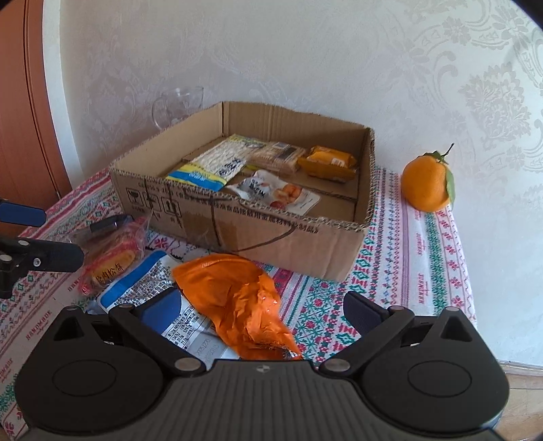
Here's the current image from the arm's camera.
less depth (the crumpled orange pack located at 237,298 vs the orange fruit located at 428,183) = the crumpled orange pack
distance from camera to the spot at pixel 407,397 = 0.04 metres
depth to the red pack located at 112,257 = 0.17 metres
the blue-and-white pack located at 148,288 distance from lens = 0.18 metres
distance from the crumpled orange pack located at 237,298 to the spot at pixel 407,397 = 0.14 metres
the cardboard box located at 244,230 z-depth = 0.20 metres
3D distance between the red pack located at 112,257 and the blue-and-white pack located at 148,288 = 0.04 metres
